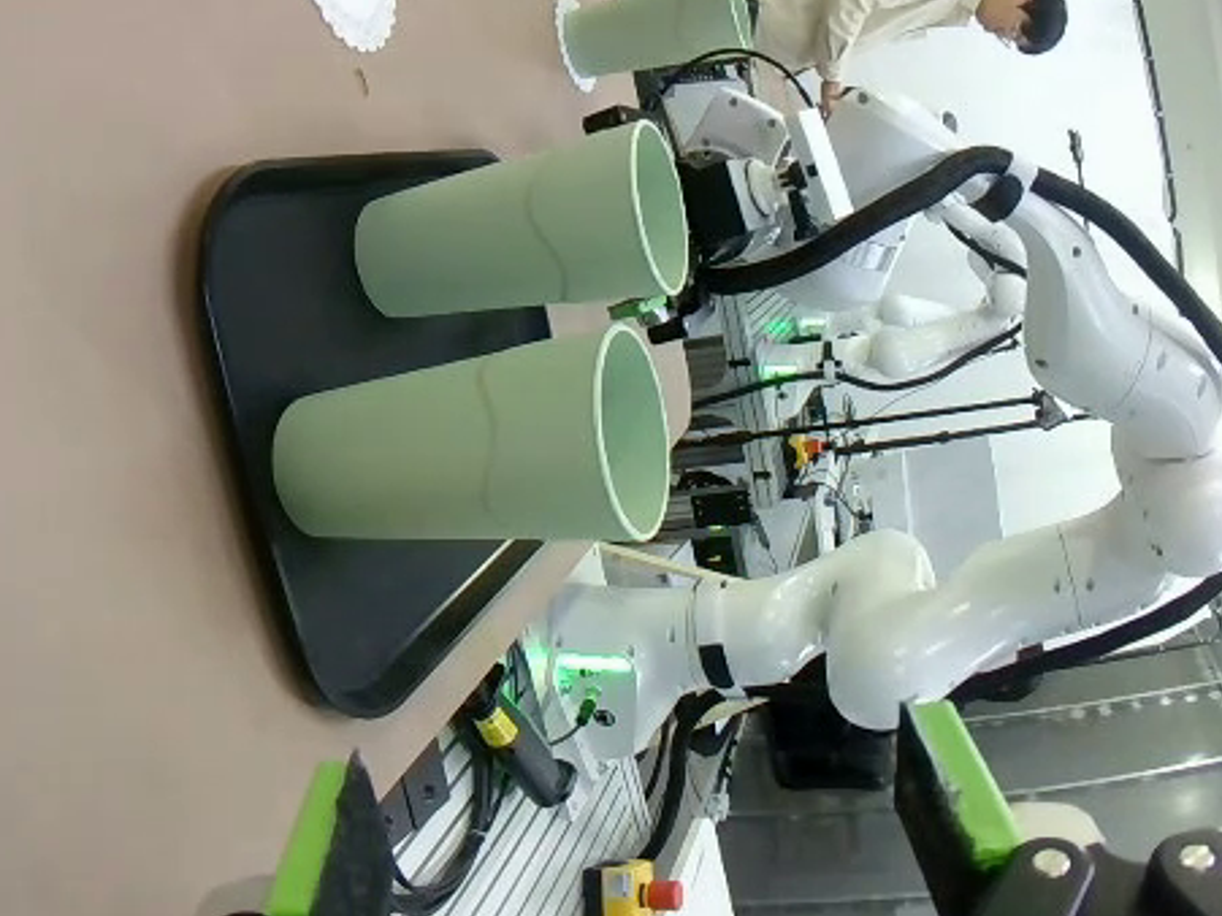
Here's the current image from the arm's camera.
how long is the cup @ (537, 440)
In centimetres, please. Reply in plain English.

About 16.7 centimeters.

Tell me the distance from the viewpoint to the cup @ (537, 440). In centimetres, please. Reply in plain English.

Roughly 35.1 centimeters.

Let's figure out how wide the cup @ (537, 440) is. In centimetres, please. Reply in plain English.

It measures about 7.0 centimeters.

